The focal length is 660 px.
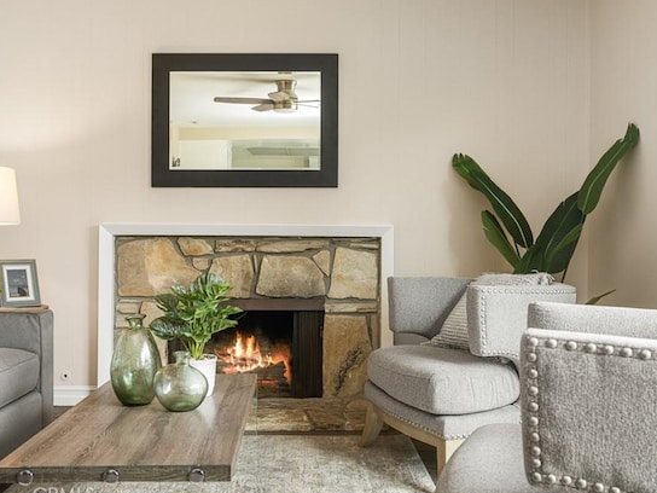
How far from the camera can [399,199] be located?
3.79m

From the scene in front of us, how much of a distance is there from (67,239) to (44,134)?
62cm

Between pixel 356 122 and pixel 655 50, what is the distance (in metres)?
1.52

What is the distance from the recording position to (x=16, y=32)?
3762 mm

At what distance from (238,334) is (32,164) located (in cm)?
154

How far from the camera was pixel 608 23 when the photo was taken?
3.55 m

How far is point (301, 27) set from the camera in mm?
3783

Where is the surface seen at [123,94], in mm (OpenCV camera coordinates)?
(-1178, -872, 3767)

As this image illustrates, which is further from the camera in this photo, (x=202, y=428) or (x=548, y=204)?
(x=548, y=204)

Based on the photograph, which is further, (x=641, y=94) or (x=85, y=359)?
(x=85, y=359)

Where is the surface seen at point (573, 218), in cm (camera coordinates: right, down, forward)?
(125, -15, 343)

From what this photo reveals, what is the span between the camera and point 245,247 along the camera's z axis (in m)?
3.77

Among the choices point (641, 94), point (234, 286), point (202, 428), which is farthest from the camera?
point (234, 286)

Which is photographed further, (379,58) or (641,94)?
(379,58)

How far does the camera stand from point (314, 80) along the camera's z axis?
3.77m

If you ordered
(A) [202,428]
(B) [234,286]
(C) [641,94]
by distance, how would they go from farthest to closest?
(B) [234,286] → (C) [641,94] → (A) [202,428]

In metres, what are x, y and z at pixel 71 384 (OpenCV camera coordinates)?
(-1.48, 0.80, 3.77)

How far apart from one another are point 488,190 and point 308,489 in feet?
6.18

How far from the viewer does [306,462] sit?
273 cm

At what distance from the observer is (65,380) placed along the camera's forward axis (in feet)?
12.3

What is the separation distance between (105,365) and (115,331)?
20cm

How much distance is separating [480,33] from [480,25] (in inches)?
1.6

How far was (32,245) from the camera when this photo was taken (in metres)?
3.76
